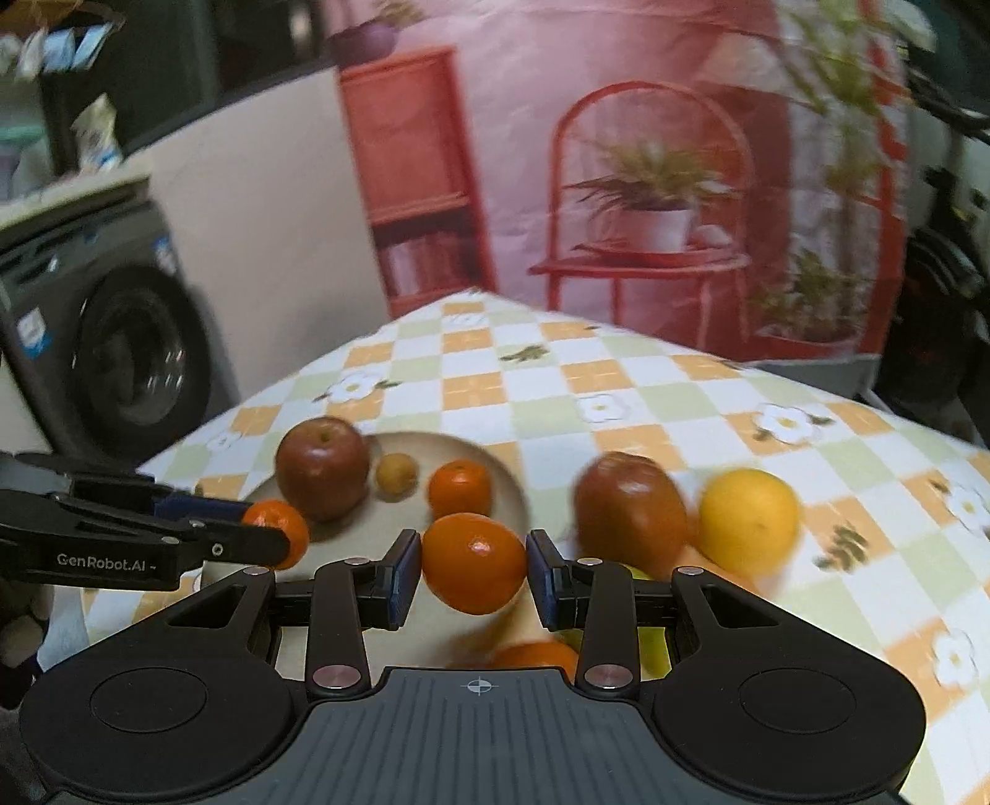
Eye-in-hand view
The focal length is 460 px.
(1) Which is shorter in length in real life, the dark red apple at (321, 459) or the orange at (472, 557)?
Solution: orange
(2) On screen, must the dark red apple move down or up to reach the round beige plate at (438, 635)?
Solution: down
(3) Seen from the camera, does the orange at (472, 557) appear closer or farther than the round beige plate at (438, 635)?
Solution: closer
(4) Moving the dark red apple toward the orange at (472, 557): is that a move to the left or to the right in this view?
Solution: right
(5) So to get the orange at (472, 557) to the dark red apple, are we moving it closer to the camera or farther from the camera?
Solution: farther
